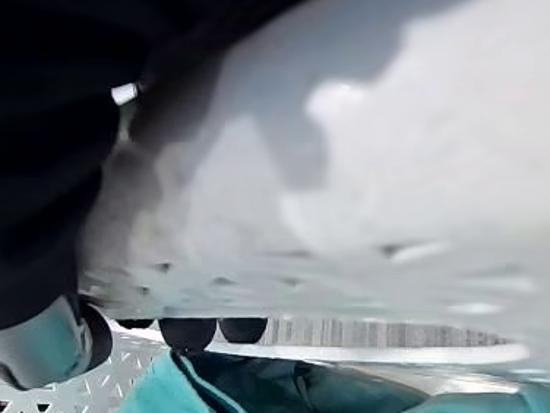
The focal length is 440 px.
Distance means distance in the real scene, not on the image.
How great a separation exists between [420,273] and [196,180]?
0.034 metres

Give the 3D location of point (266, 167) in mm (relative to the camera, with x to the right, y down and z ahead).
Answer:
(-1, -5, 59)

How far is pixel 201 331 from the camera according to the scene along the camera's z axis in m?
0.124

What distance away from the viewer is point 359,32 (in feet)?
0.167

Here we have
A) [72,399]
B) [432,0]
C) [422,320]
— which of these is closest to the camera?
[432,0]

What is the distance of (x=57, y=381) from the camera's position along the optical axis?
0.080m

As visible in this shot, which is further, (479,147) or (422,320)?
(422,320)

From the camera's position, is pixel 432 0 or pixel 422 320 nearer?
pixel 432 0

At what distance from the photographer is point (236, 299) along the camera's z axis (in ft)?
0.284

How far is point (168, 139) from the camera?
63 mm

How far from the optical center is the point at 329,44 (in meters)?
0.052

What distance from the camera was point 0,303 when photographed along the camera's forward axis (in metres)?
0.059

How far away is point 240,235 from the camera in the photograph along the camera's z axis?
6.6 centimetres

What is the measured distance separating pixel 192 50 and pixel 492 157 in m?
0.039

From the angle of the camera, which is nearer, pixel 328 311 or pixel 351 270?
pixel 351 270

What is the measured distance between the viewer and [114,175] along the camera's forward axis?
6.7cm

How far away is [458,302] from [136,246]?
0.054m

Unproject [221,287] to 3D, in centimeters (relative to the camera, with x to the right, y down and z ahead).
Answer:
(-1.0, 1.5, 8.2)

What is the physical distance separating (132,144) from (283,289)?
0.121 ft

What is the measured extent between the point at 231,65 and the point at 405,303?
0.050 m

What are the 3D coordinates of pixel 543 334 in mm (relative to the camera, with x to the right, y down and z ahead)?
(47, 23, 84)

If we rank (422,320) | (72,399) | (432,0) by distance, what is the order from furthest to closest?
(72,399)
(422,320)
(432,0)

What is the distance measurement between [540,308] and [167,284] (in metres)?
0.061
